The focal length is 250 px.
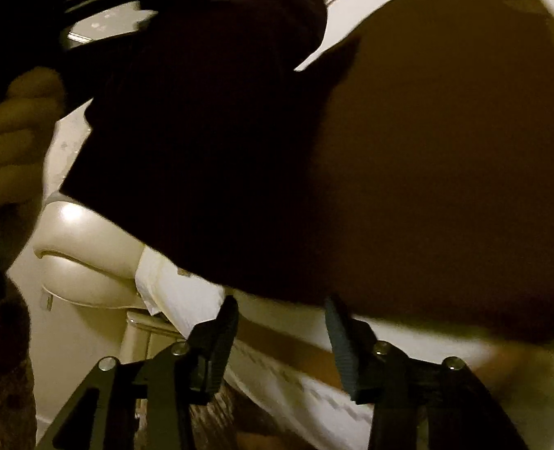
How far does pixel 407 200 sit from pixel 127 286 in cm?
109.5

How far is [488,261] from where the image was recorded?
0.073 meters

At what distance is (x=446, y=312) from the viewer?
0.261 feet

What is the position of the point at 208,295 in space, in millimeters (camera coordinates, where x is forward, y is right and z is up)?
(273, -77, -79)

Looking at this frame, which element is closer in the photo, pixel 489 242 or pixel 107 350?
pixel 489 242

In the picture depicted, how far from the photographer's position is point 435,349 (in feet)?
0.254

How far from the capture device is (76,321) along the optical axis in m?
0.962

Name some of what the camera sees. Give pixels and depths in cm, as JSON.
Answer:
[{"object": "padded cream headboard", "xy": [86, 260], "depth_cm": 82.5}]

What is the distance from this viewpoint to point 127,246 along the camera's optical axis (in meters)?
0.878

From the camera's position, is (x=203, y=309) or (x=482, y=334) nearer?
(x=482, y=334)

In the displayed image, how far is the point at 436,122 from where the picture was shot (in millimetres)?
111

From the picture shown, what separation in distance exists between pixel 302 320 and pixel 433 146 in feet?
0.407

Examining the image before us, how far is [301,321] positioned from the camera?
0.471 feet

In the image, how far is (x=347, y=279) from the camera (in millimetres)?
126

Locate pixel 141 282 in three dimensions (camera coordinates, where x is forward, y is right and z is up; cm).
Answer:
(75.5, -46.0, -18.9)

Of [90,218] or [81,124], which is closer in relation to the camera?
[90,218]

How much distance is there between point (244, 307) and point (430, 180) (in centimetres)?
16.3

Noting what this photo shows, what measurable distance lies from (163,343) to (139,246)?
40.2cm
